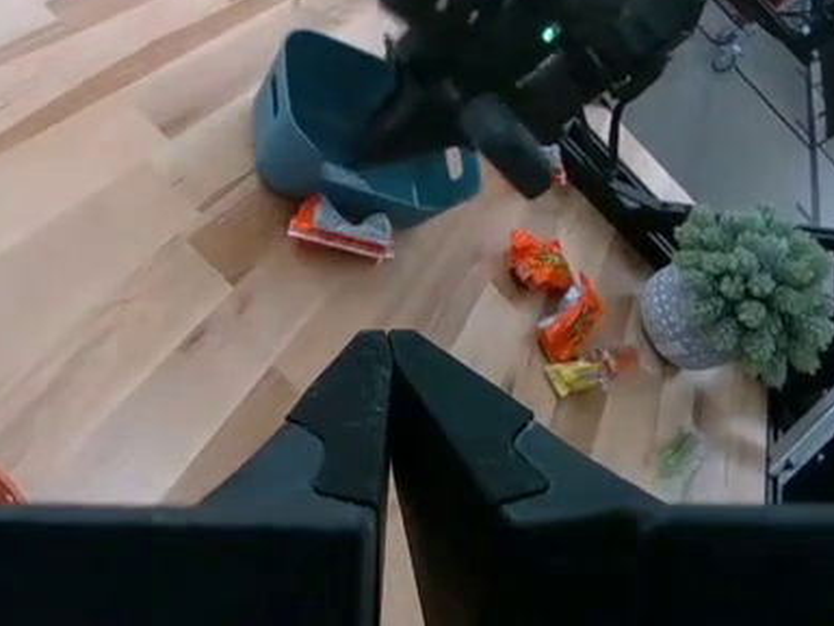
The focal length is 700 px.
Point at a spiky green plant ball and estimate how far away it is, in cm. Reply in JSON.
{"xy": [748, 289], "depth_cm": 53.7}
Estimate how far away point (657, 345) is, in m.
0.60
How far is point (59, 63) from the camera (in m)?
0.41
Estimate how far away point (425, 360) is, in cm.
9.3
